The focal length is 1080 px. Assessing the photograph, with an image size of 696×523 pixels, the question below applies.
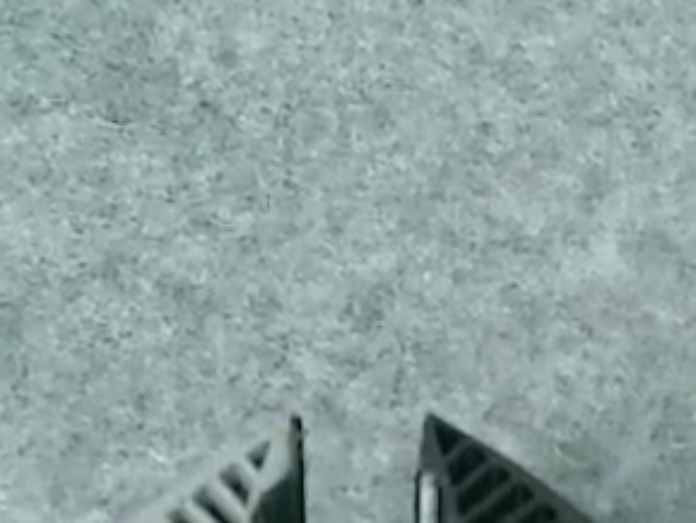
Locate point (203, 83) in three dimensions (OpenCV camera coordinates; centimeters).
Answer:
(-2.6, -3.2, 20.1)

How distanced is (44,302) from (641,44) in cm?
11.8

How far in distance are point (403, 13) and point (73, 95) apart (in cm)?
6.2

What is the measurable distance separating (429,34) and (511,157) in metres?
0.030

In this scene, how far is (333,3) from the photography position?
20.8 cm

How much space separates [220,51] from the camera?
0.669ft

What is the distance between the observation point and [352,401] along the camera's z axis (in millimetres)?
176

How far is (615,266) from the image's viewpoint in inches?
7.34

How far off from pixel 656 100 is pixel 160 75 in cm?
9.1

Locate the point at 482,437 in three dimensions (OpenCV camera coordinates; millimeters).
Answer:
(22, 29, 175)

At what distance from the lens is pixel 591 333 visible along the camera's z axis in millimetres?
179

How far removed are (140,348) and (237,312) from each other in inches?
0.67

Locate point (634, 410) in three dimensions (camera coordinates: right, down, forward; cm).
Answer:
(4.7, 2.4, 17.4)

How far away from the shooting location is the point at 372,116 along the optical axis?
7.78 inches

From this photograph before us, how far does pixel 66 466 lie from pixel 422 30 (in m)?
0.101

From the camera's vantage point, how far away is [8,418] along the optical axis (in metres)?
0.178

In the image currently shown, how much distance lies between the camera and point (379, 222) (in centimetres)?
18.9

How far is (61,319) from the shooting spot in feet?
0.599
